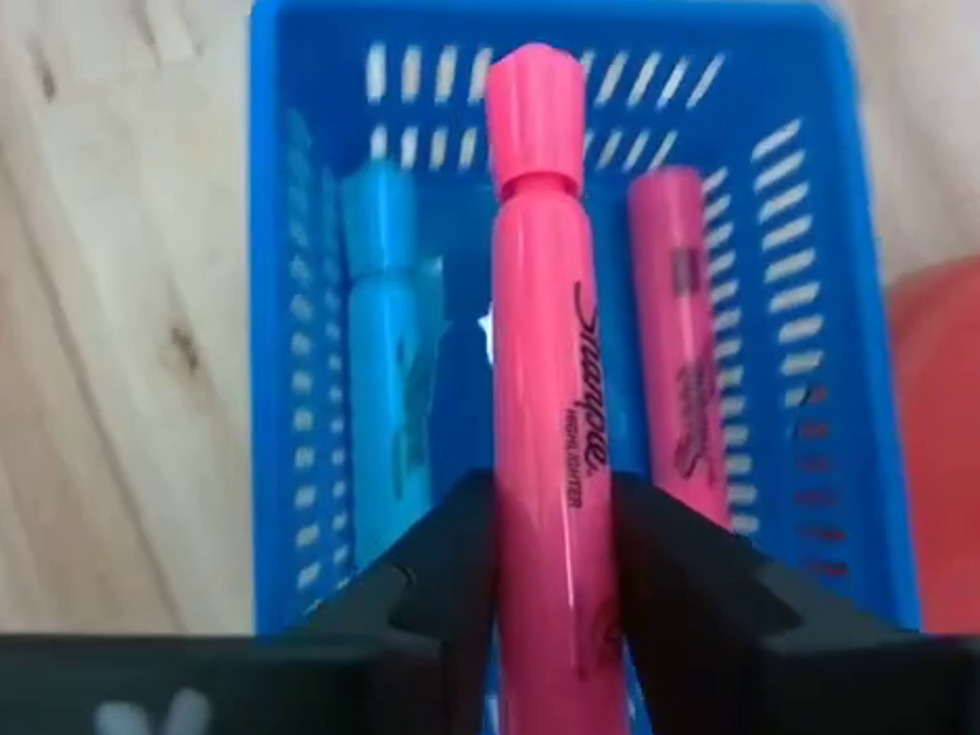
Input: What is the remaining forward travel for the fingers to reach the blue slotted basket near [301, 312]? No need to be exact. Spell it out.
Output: twenty-six millimetres
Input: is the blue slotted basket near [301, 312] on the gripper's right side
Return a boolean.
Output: false
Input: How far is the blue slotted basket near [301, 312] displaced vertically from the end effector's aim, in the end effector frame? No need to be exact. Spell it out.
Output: twenty-three millimetres up
